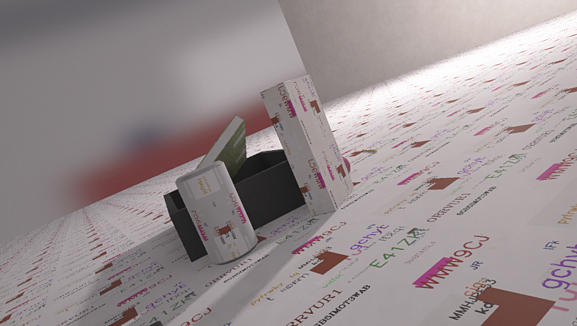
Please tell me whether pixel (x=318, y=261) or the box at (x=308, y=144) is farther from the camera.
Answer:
the box at (x=308, y=144)
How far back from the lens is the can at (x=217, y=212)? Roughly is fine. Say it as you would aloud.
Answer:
forty-seven centimetres
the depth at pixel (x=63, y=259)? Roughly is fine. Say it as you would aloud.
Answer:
one hundred ten centimetres
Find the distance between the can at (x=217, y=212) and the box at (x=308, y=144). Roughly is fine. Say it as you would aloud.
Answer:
fourteen centimetres
